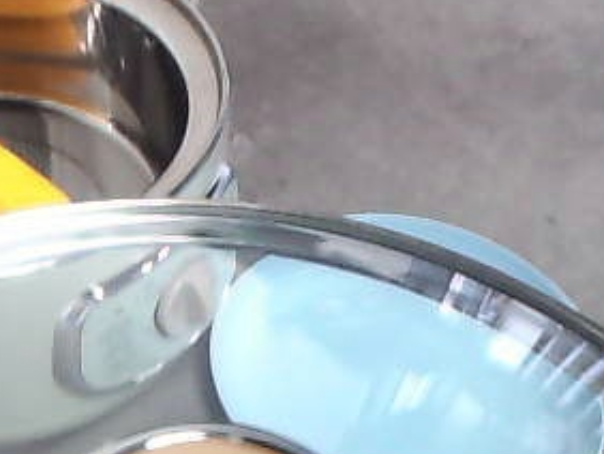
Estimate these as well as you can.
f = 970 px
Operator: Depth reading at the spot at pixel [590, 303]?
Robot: about 0.565 m
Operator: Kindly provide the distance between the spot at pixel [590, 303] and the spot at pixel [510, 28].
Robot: about 0.264 m
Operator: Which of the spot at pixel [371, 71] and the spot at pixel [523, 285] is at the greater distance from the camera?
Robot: the spot at pixel [371, 71]
